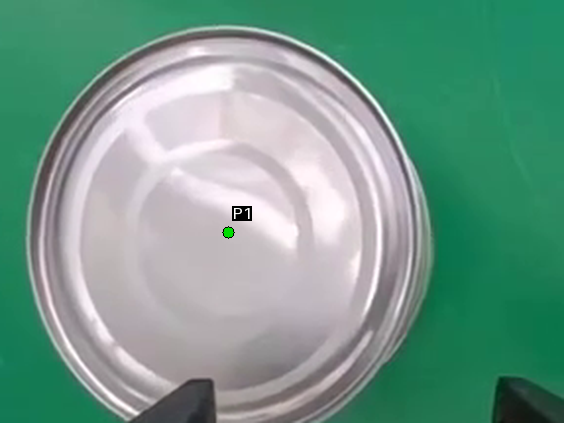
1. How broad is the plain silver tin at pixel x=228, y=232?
0.084 m
